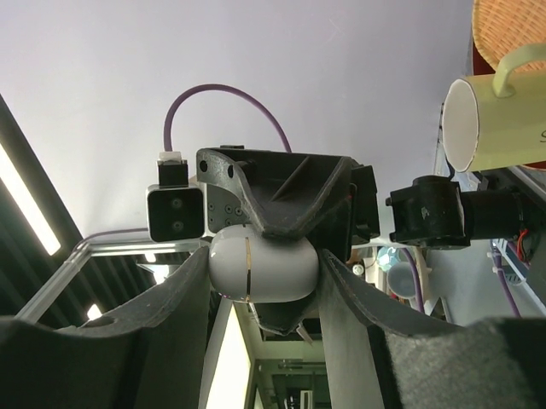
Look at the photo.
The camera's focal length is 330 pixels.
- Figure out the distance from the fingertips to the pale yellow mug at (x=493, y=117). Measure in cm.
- 22.9 centimeters
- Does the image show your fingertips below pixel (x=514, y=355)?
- no
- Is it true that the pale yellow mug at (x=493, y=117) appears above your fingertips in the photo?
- yes
